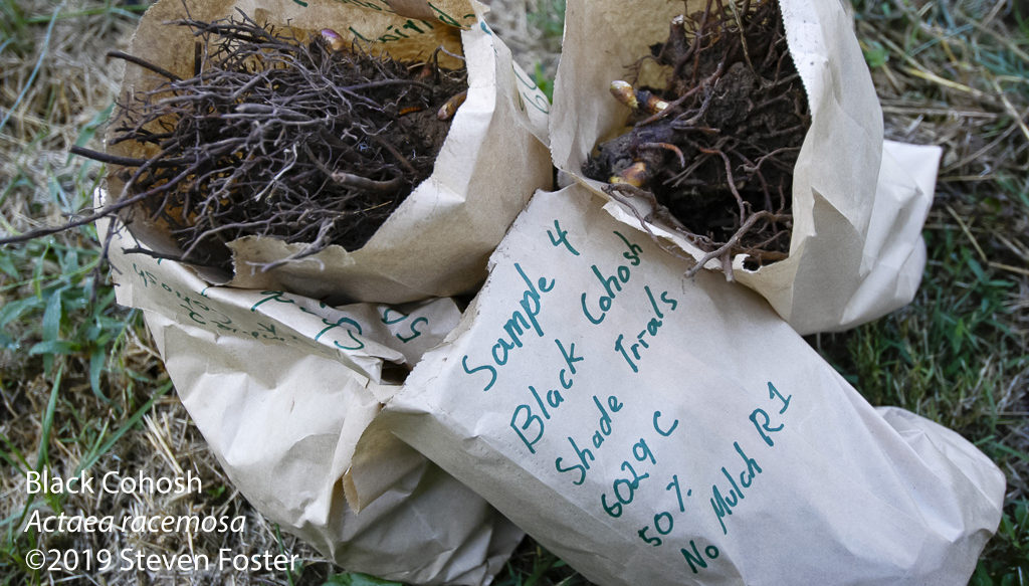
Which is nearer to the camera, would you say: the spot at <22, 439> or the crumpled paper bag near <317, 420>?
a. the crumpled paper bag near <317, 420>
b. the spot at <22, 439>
a
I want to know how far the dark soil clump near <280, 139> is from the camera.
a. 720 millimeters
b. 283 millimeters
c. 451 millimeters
c
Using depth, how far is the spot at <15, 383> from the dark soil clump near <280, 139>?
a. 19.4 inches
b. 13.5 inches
b
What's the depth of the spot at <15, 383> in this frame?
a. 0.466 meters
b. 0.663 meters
b
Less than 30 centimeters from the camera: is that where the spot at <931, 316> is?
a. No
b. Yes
a
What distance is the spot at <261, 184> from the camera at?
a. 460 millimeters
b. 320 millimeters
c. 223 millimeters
a
